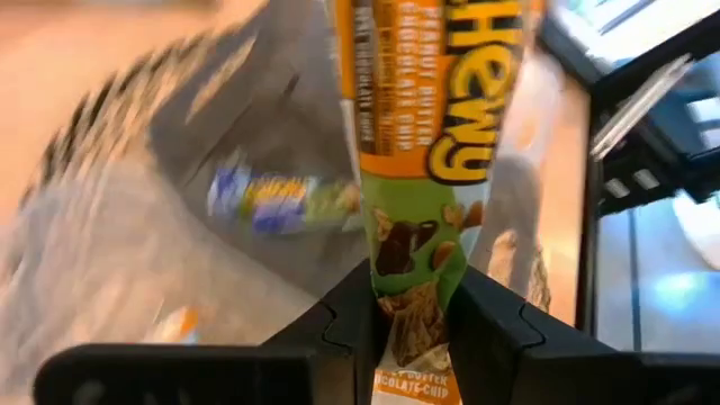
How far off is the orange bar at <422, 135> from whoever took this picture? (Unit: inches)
2.2
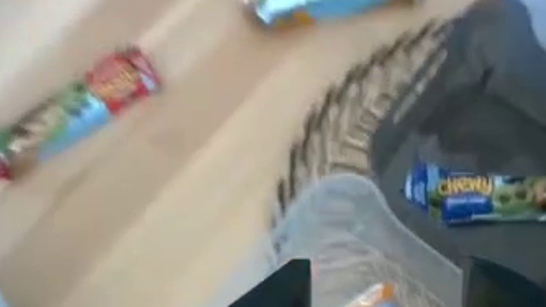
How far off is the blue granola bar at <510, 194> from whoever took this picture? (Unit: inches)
12.2
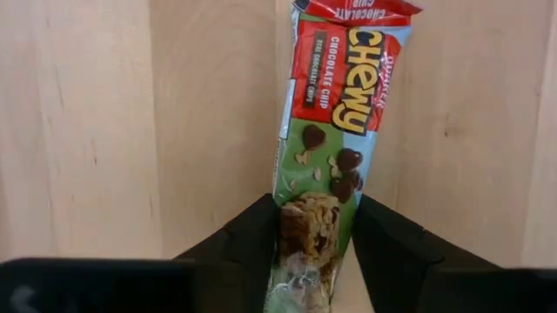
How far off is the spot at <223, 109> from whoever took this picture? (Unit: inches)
3.8
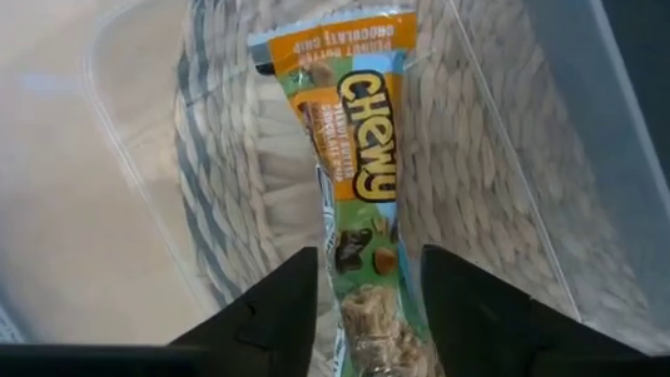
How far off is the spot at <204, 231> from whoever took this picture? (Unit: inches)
5.8
